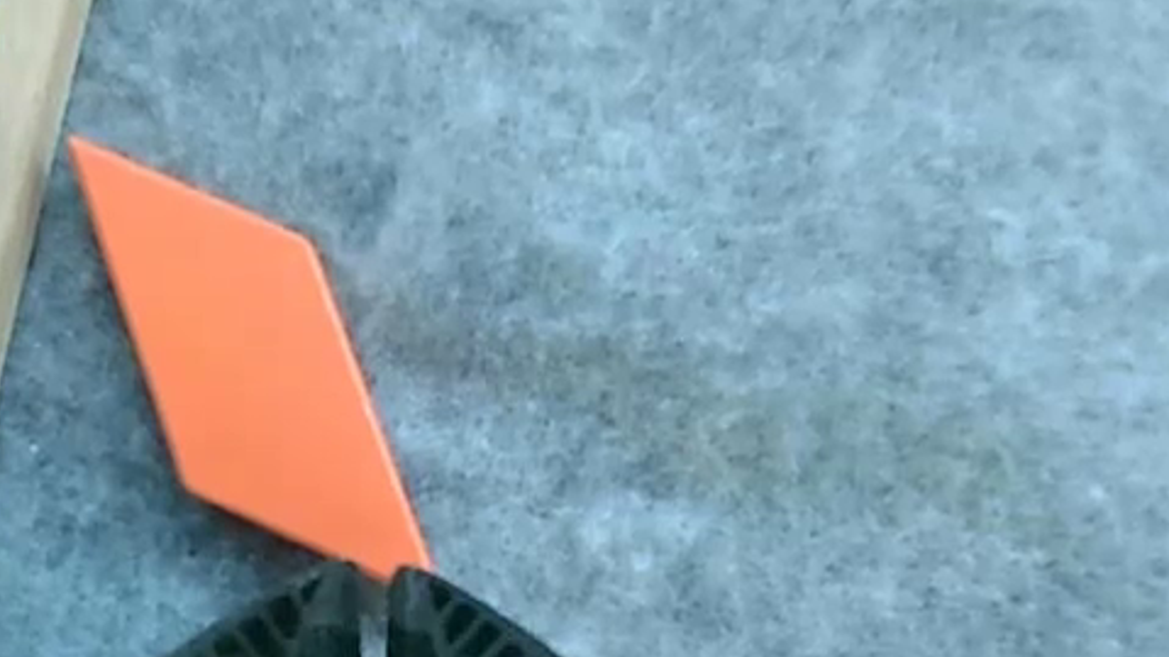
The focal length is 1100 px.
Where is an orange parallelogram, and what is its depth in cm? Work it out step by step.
Location: (272, 433)
Opposite edges: (152, 388), (340, 319)
Size in the image = sqrt((340 - 152)**2 + (388 - 319)**2) = 200 px
Actual size ~ 2.4 cm
Distance from the camera = focal length * actual size / size in the image = 1100 * 2.4 / 200 = 13.2 cm
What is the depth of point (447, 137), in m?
0.154
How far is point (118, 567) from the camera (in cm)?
13.9
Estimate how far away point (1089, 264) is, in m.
0.160
